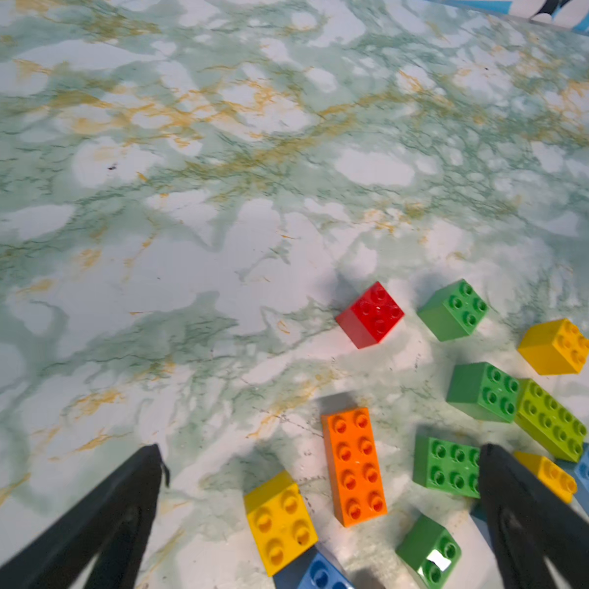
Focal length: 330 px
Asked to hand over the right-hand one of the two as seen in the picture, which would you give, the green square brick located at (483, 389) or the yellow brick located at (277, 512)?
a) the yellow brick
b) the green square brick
b
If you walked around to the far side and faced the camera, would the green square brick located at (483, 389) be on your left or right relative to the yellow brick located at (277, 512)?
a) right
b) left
b
